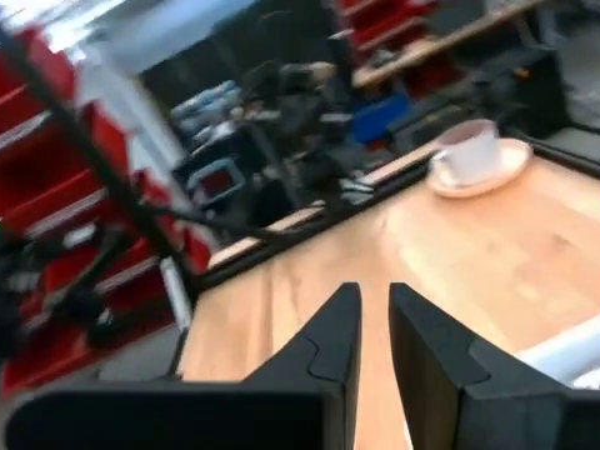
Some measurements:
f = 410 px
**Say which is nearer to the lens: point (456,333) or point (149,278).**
Point (456,333).

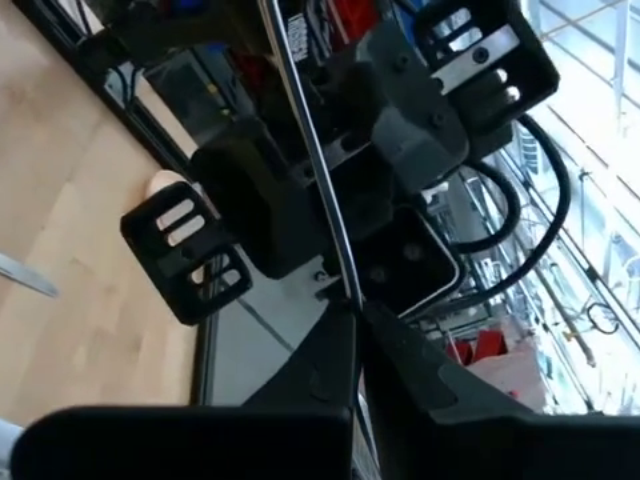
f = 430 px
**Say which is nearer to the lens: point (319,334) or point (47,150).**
Point (319,334).

